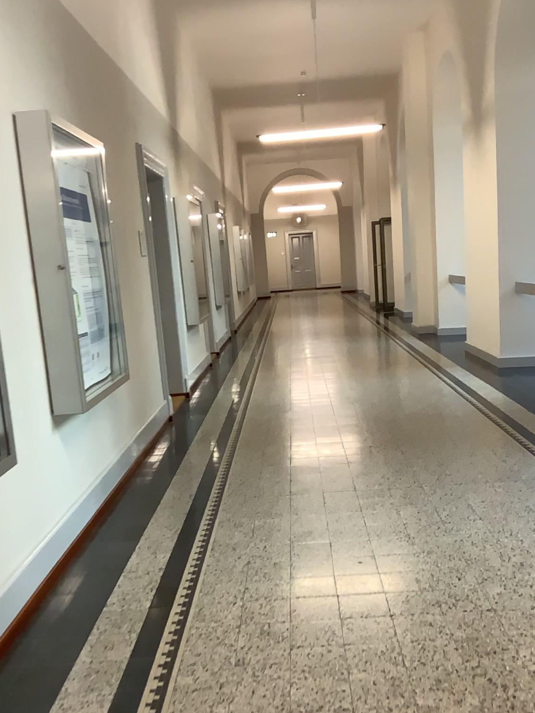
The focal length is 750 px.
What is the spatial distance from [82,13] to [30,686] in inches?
163

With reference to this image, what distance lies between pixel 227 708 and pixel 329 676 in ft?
1.21

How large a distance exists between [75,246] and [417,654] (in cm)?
280

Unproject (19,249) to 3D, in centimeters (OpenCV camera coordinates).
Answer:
(-114, -49, 351)

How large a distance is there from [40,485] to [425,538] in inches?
73.7

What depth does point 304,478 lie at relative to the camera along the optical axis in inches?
188

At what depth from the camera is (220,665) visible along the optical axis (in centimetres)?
268

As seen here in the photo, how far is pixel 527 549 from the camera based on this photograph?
3.47m

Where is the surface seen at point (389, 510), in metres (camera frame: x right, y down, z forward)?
(0.67, 0.85, 4.12)

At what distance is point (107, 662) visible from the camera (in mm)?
2760

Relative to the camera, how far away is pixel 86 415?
4.34 m

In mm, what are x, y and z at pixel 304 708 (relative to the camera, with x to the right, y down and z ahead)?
(120, 1126, 2380)

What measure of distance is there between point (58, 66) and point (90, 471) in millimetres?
2370

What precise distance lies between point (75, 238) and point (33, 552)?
5.76 ft

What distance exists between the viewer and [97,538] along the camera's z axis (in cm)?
407

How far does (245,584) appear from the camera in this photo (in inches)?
131

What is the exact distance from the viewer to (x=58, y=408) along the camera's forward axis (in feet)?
12.4

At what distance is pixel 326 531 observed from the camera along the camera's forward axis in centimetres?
388
